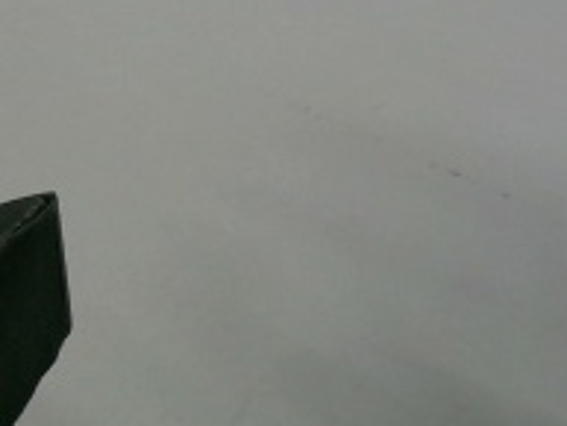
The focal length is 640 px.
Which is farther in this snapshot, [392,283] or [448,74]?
[448,74]

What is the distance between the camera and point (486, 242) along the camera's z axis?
156 mm

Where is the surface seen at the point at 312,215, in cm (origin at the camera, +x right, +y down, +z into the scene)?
(0.8, 0.1, 16.4)

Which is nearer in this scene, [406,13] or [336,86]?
[336,86]

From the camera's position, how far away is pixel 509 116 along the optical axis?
0.18 m

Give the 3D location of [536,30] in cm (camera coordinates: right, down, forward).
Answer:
(8.3, -6.0, 20.4)

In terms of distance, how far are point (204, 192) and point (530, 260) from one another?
0.275 ft

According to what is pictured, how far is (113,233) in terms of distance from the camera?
6.50 inches

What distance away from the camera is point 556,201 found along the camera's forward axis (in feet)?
0.53

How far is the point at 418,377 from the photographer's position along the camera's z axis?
0.14m

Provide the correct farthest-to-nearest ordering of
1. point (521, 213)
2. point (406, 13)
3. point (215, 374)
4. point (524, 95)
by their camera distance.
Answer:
point (406, 13) → point (524, 95) → point (521, 213) → point (215, 374)

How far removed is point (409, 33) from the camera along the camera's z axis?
20.7 centimetres

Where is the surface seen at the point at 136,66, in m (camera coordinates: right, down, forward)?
(-0.047, -0.048, 0.205)

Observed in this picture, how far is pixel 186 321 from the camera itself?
0.15 meters

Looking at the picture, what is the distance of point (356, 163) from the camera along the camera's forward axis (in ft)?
0.57

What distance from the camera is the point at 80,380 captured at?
14.1 centimetres

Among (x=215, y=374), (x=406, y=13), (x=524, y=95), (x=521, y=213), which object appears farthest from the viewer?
(x=406, y=13)

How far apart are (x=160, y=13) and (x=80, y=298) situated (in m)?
0.11

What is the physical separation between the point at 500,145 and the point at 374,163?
36mm

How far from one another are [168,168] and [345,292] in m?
0.06

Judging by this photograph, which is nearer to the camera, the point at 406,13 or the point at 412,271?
the point at 412,271
